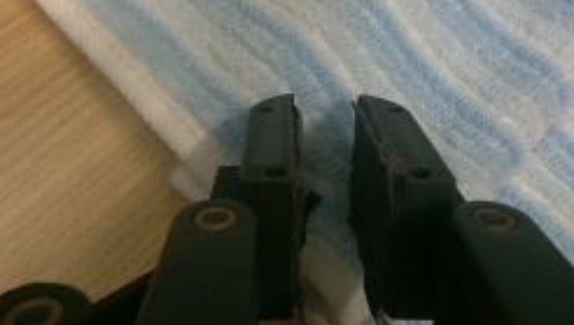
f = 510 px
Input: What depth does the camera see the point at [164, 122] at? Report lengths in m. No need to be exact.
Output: Approximately 0.11 m.
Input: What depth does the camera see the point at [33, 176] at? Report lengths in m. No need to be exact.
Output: Approximately 0.11 m.
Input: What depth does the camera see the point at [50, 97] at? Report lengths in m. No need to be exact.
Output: Approximately 0.11 m.
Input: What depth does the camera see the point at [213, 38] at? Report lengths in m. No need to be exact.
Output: Approximately 0.11 m.
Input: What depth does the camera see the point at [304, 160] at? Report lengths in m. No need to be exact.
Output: Approximately 0.10 m.
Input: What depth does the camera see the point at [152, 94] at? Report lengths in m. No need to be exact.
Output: Approximately 0.11 m.
